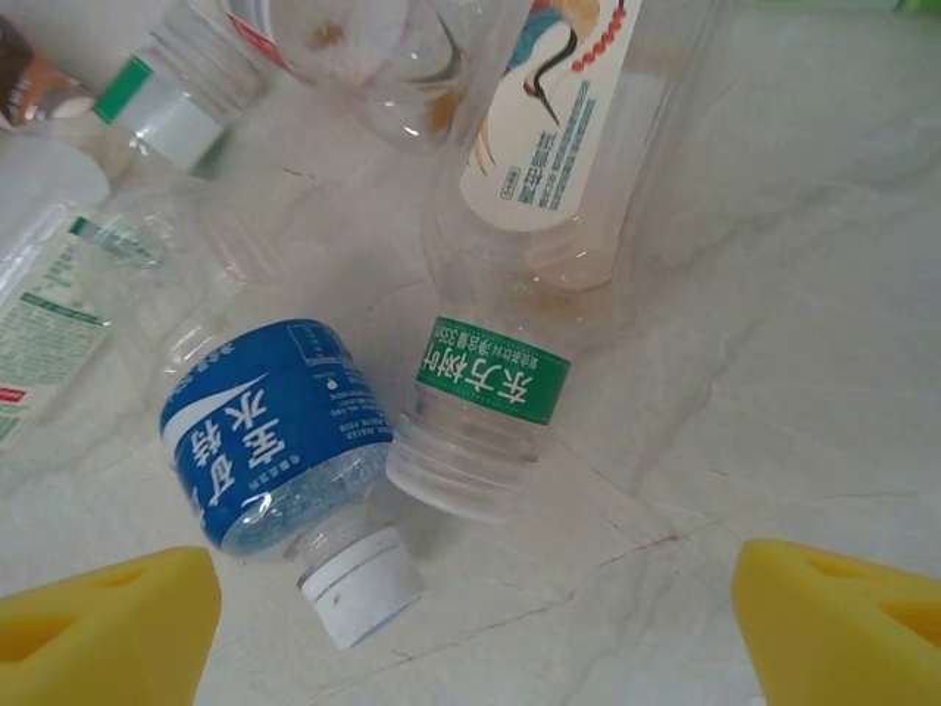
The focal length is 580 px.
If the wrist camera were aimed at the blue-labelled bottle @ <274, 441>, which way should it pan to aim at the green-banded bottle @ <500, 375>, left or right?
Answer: Right.
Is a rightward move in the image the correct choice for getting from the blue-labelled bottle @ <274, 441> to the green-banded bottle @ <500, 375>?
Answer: Yes.
